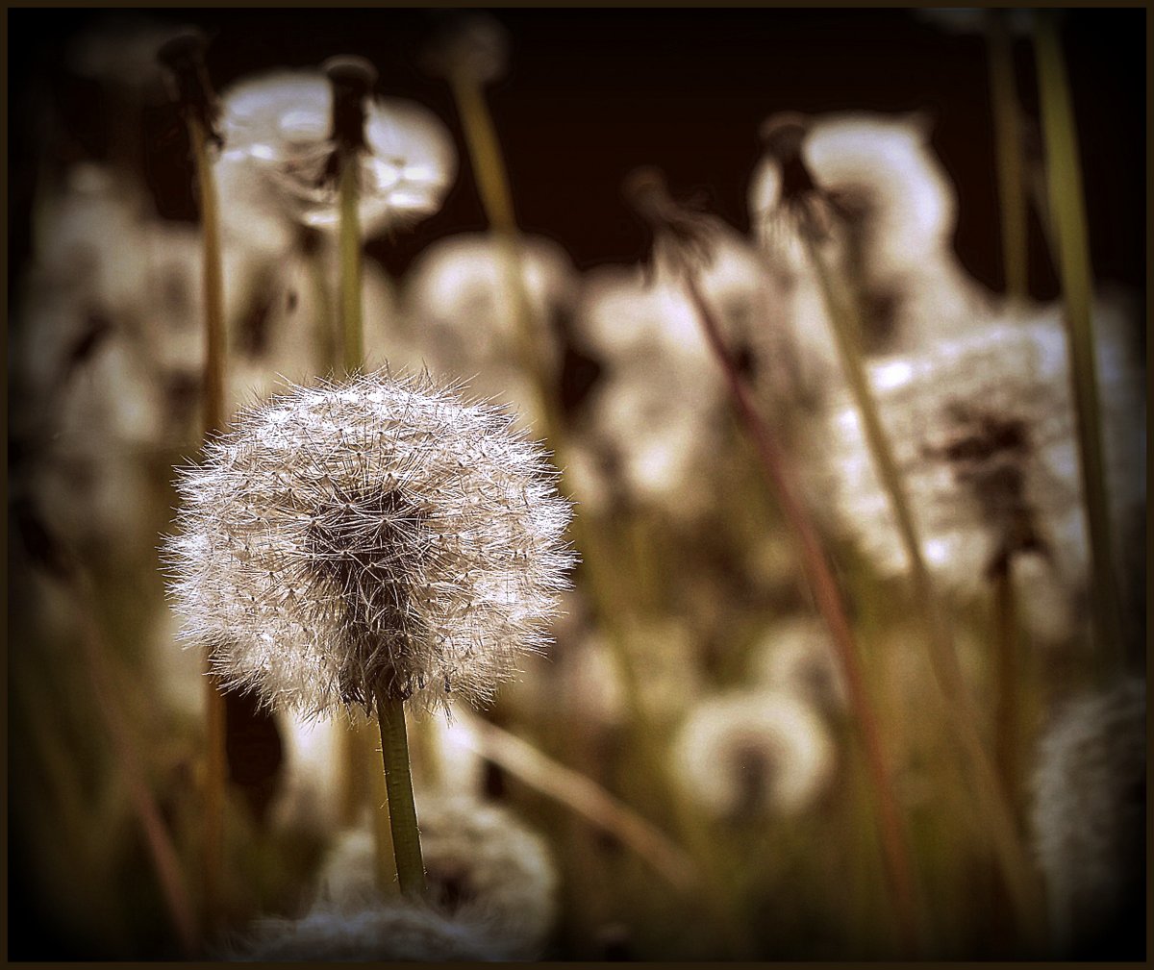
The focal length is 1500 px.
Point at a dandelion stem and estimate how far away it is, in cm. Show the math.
Location: (210, 429)
Edges: (198, 117), (210, 919)
Size in pixels = √((210 − 198)² + (919 − 117)²) = 802 px
Real size ≈ 11.6 cm
Depth = focal length × real size / size in pixels = 1500 × 11.6 / 802 = 21.7 cm
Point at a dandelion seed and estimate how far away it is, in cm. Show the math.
Location: (370, 547)
Edges: (169, 560), (564, 530)
Size in pixels = √((564 − 169)² + (560 − 530)²) = 396 px
Real size ≈ 4.5 cm
Depth = focal length × real size / size in pixels = 1500 × 4.5 / 396 = 17.0 cm
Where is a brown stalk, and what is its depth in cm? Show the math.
Location: (829, 613)
Edges: (679, 250), (915, 948)
Size in pixels = √((915 − 679)² + (948 − 250)²) = 737 px
Real size ≈ 11.1 cm
Depth = focal length × real size / size in pixels = 1500 × 11.1 / 737 = 22.6 cm
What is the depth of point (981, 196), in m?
0.227
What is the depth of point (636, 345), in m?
0.233
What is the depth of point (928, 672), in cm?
22.8
